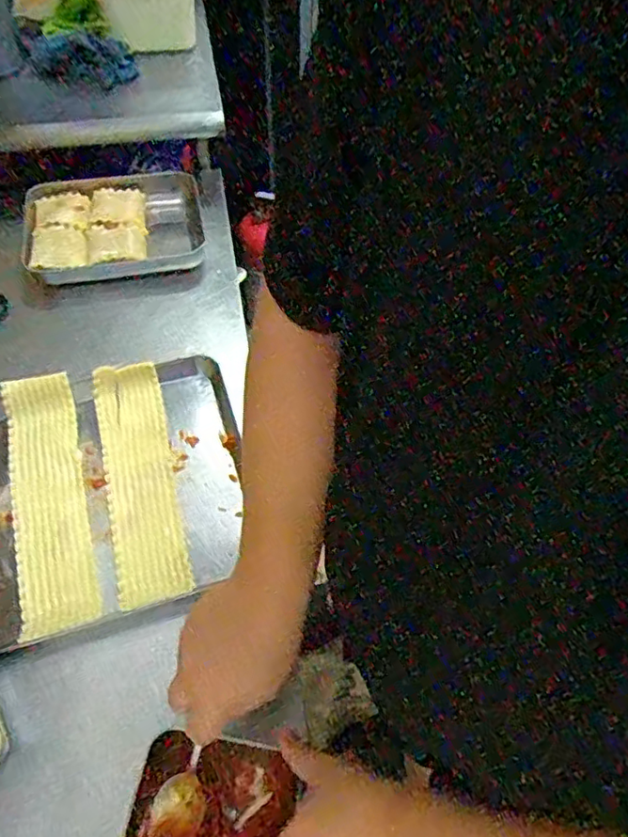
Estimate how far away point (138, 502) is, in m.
0.659
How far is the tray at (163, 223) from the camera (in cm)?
88.5
